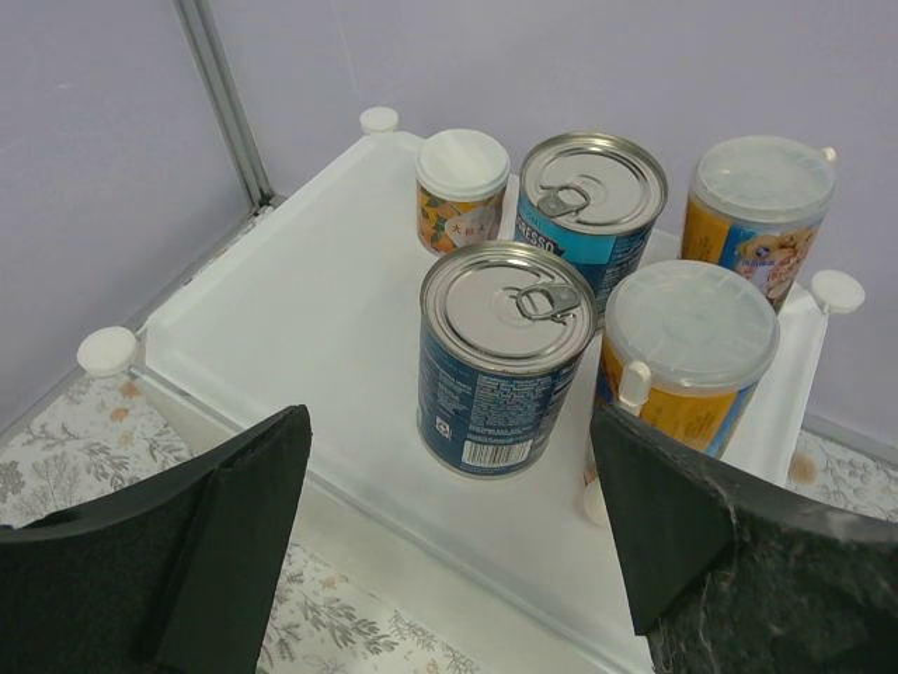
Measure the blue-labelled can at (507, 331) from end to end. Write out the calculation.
Actual size ~ 13.1 cm
Edge pixels: (505, 475), (509, 242)
Apparent size = sqrt((509 - 505)**2 + (475 - 242)**2) = 233 px
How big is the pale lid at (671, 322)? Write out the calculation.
Actual size ~ 6.5 cm
Edge pixels: (606, 308), (776, 345)
Apparent size = sqrt((776 - 606)**2 + (345 - 308)**2) = 174 px
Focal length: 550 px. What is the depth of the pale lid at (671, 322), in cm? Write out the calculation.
Distance from the camera = focal length * actual size / apparent size = 550 * 6.5 / 174 = 20.5 cm
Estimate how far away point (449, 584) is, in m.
0.310
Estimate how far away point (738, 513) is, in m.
0.074
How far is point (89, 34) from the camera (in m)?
0.606
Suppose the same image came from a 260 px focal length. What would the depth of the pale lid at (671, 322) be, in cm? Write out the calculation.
Distance from the camera = focal length * actual size / apparent size = 260 * 6.5 / 174 = 9.7 cm
